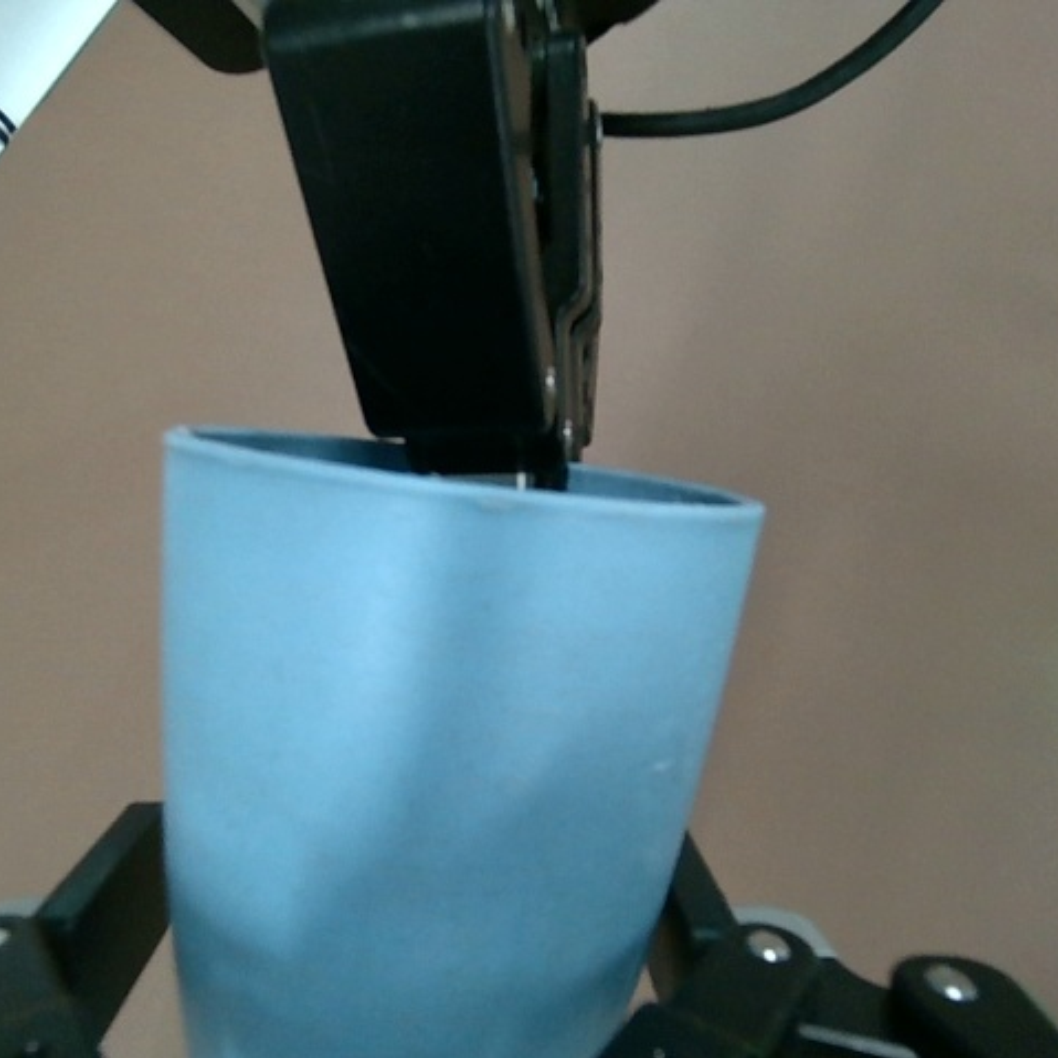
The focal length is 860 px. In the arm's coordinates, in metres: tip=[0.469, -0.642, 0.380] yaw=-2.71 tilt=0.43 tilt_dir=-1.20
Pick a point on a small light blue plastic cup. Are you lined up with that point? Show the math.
Small light blue plastic cup: pixel (442, 690)
Spot straight below the gripper: (399, 863)
Error right in the image ~ 0.008 m
Error up in the image ~ 0.019 m
Image right, in the arm's axes = (cos(yaw), sin(yaw)) = (cos(-2.71), sin(-2.71)) = (-0.908, -0.418)
Image up, in the arm's axes = (-sin(yaw), cos(yaw)) = (0.418, -0.908)
Move = error right * image right + error up * image up = 0.008 * (-0.908, -0.418) + 0.019 * (0.418, -0.908) = (0.001, -0.021) m
Goal = tip + move = (0.469, -0.642) + (0.001, -0.021) = (0.470, -0.663) m
Distance to move = sqrt(0.001**2 + (-0.021)**2) = 0.021 m
Lined up (within 0.02 m)? 0.021 >= 0.02, so no
